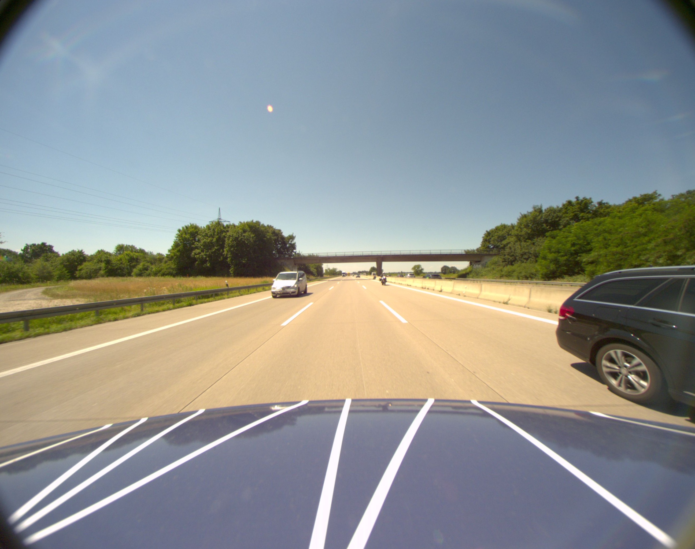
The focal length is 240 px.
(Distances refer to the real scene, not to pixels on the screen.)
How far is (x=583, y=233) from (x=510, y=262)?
48.4ft

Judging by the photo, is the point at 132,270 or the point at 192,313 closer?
the point at 192,313

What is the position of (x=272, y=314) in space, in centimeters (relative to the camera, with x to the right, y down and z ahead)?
(-332, 161, 1059)

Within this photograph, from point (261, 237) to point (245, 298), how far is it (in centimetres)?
4634

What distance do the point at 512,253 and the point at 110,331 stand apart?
57.7 meters

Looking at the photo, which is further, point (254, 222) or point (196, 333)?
point (254, 222)

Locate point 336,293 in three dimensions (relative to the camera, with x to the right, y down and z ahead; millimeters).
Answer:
(-1094, 1358, 20976)

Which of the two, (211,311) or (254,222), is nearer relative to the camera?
(211,311)

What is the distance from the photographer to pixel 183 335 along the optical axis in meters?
7.22

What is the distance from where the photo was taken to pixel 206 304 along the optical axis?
599 inches

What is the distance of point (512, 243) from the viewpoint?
171 feet

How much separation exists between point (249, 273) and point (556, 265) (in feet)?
198

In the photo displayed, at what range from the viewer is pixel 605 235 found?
30000 millimetres

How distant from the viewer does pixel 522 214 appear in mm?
51921

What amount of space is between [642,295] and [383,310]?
756cm

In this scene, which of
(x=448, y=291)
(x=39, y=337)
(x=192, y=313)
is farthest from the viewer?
(x=448, y=291)

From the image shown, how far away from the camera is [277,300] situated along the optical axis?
1620 cm

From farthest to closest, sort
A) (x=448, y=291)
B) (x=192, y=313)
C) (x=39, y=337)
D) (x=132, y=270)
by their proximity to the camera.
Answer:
1. (x=132, y=270)
2. (x=448, y=291)
3. (x=192, y=313)
4. (x=39, y=337)

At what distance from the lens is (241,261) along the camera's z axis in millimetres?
59447

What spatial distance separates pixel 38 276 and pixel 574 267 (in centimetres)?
9422

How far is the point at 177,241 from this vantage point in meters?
68.2

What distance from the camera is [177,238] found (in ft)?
226

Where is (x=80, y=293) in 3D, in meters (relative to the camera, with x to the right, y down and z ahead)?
(-27.14, 1.64, 24.71)
